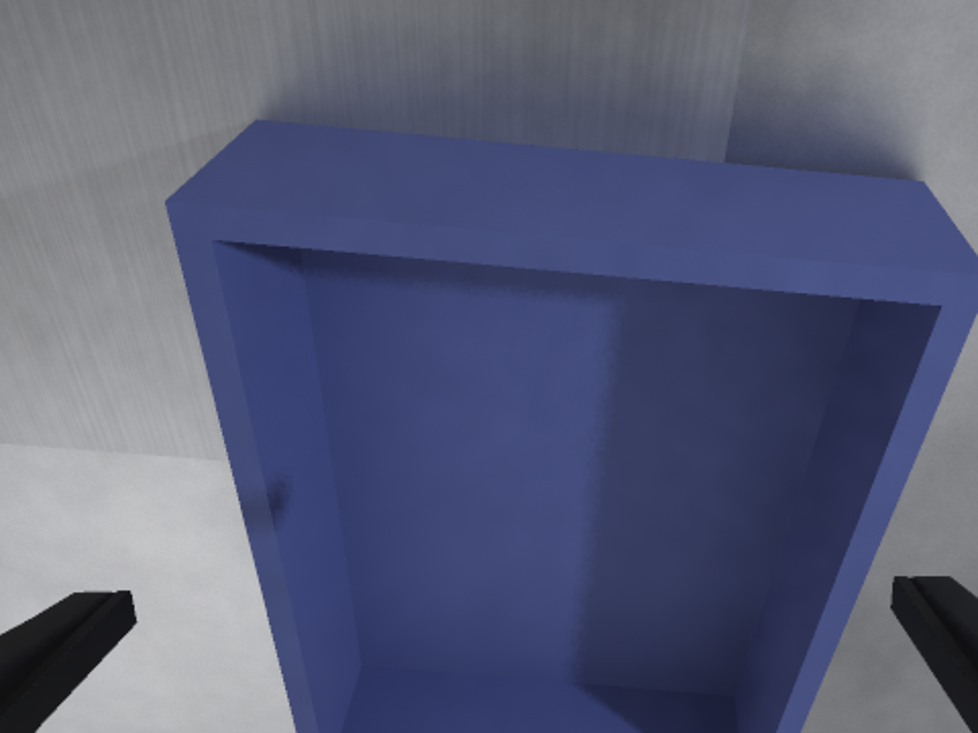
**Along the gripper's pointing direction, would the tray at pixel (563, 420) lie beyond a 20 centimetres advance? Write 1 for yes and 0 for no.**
0

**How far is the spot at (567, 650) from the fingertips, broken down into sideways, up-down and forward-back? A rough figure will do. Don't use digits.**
zero centimetres right, ten centimetres down, thirteen centimetres forward

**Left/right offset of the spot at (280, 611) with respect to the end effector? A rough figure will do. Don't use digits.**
six centimetres left

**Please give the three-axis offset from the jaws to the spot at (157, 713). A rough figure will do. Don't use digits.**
fifteen centimetres left, fourteen centimetres down, sixteen centimetres forward

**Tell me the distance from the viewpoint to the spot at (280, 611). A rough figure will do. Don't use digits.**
nineteen centimetres

